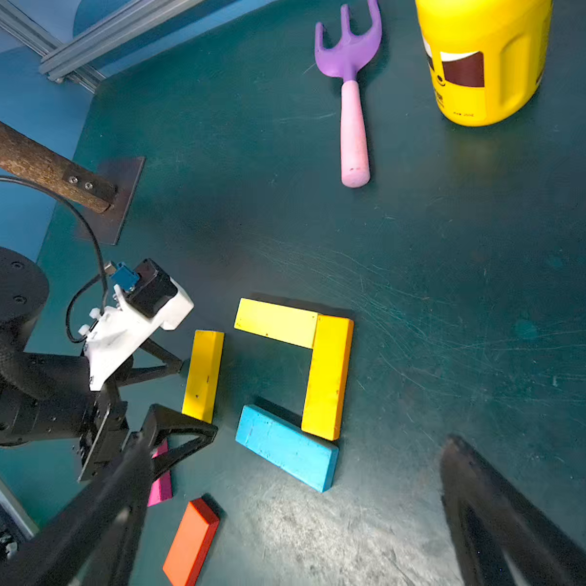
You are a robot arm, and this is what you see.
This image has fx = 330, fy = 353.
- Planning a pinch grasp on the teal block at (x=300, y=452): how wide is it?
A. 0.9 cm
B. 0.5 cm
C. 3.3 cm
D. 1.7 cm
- C
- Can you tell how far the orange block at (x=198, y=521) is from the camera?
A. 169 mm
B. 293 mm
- B
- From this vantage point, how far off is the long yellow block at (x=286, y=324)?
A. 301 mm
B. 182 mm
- A
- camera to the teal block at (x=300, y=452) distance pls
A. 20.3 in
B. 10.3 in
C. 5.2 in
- B
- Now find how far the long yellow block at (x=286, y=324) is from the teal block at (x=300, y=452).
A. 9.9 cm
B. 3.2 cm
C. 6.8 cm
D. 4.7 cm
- A
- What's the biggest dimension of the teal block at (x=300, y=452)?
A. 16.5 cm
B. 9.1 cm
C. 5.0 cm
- B
